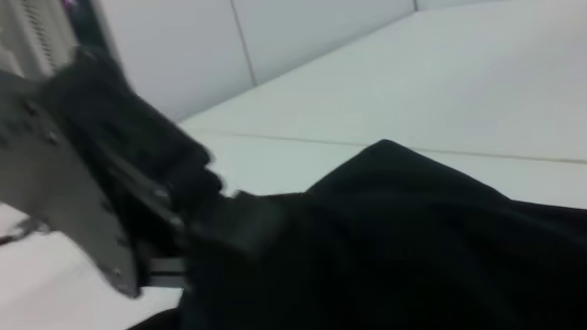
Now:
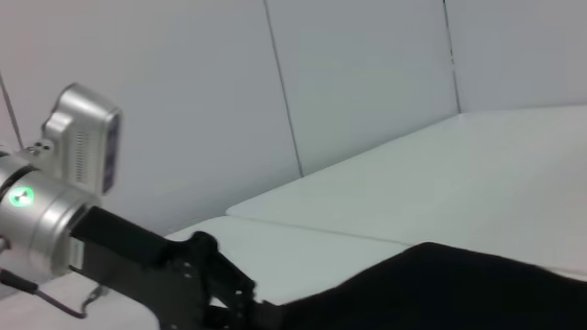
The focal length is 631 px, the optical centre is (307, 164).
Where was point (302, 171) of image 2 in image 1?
[255, 81]
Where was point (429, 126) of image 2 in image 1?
[385, 26]
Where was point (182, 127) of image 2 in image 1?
[122, 39]
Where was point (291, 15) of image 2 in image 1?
out of view
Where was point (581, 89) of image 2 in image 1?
out of view
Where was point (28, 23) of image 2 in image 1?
out of view
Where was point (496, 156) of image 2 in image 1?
[451, 50]
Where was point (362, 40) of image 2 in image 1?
out of view
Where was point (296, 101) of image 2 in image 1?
[243, 5]
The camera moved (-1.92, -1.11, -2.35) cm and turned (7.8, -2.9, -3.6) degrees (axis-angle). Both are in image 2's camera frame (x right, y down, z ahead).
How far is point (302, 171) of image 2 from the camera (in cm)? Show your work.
In image 1: (255, 81)
Lens distortion: small
Corrected for the turn = (255, 81) rotated by (-7.8, 2.9, 3.6) degrees = (290, 165)
Disparity in x = 290 - 302 = -12 px
Pixels from centre = 290 - 307 = -17 px
Depth = (focal length × move right - pixels from centre × move ahead) / disparity = (631 × (-1.92) - (-17) × (-2.35)) / (-12) = (-1211.52 - 39.95) / (-12) = -1251.47 / (-12) = 104.3 cm
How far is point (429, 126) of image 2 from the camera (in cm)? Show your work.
In image 1: (385, 26)
Lens distortion: small
Corrected for the turn = (385, 26) rotated by (-7.8, 2.9, 3.6) degrees = (422, 119)
Disparity in x = 422 - 429 = -7 px, too small to triangulate
Depth by eye ≈ 121.3 cm
